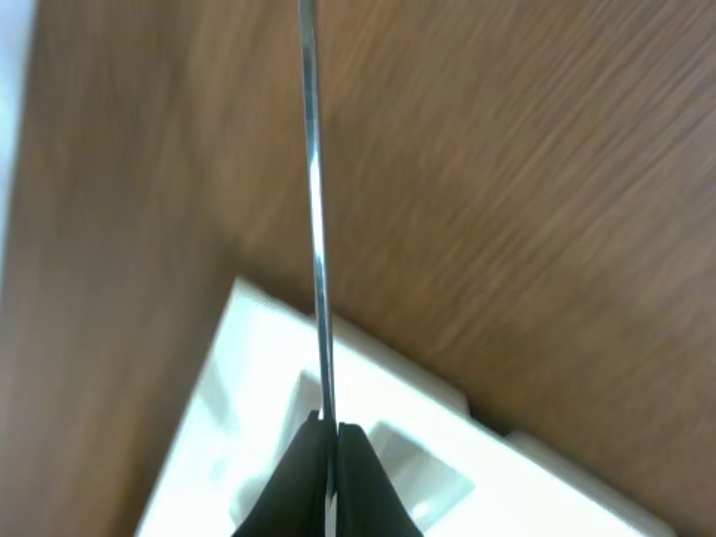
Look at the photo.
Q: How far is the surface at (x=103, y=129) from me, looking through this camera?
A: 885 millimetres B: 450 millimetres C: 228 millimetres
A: C
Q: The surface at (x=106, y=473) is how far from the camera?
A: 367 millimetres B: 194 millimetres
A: A
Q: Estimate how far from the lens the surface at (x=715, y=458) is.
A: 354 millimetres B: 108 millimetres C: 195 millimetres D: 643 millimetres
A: C
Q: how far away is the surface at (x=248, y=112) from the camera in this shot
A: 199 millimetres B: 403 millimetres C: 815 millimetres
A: A
